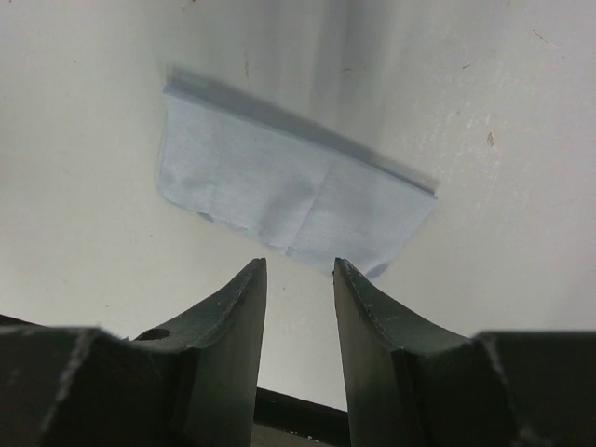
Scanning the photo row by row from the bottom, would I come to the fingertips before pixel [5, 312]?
No.
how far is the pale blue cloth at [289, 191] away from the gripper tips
5 cm.
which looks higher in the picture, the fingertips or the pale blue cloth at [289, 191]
The pale blue cloth at [289, 191].
